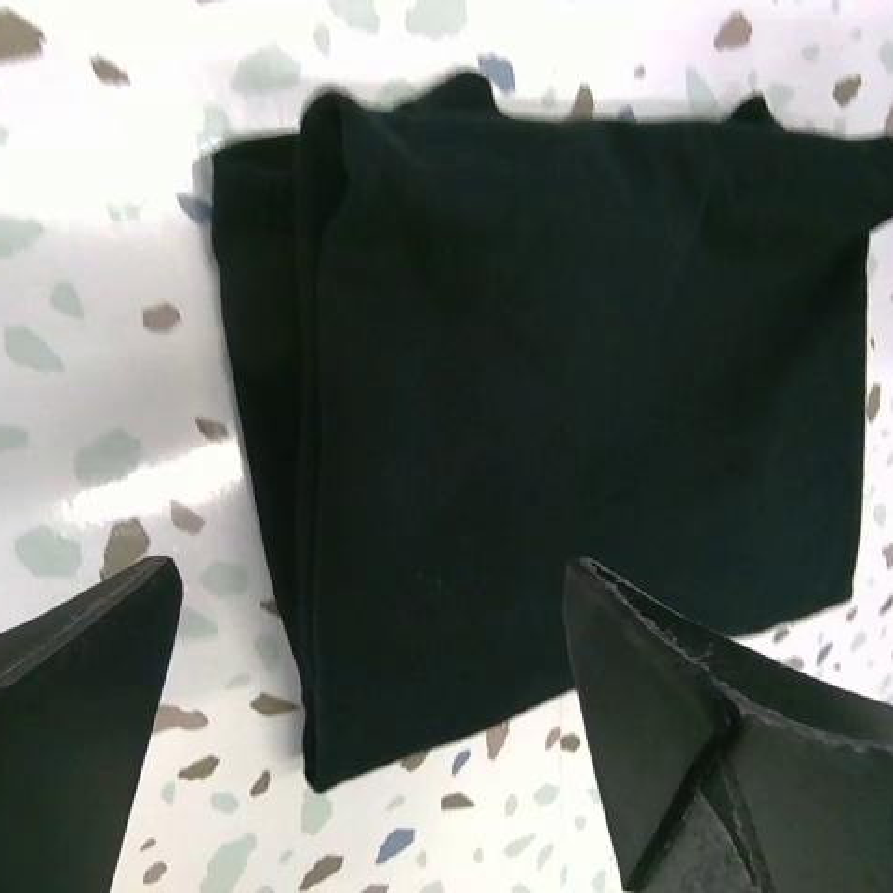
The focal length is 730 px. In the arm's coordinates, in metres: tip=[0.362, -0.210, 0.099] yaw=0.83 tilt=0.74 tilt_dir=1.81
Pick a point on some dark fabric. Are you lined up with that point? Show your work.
Dark fabric: at (527, 345)
Going straight down, the gripper lands at: (253, 471)
Error right in the image ≈ 0.080 m
Error up in the image ≈ 0.038 m
Image right, in the arm's axes = (cos(yaw), sin(yaw)) = (cos(0.83), sin(0.83)) = (0.675, 0.738)
Image up, in the arm's axes = (-sin(yaw), cos(yaw)) = (-0.738, 0.675)
Move = error right × image right + error up × image up = 0.080 × (0.675, 0.738) + 0.038 × (-0.738, 0.675) = (0.026, 0.085) m
Target = tip + move = (0.362, -0.210) + (0.026, 0.085) = (0.388, -0.125) m
Distance to move = √(0.026² + 0.085²) = 0.089 m
Lined up (within 0.02 m)? 0.089 ≥ 0.02, so no
